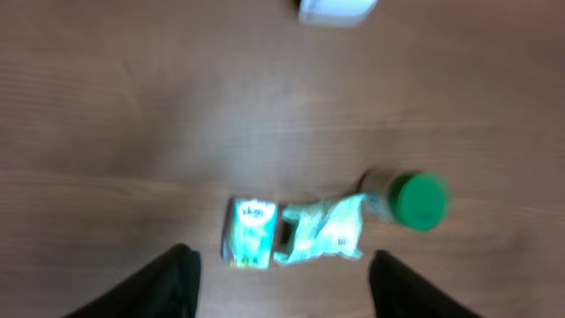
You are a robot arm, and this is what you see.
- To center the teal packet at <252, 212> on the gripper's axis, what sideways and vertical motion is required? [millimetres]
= 35 to the left / 120 down
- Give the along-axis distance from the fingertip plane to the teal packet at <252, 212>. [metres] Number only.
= 0.190
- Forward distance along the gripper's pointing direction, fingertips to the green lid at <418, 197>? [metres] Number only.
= 0.190
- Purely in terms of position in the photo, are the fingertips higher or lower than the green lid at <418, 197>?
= lower
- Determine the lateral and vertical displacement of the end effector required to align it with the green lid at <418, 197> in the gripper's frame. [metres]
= 0.147 to the right / 0.101 down
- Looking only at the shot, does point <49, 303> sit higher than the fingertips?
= no
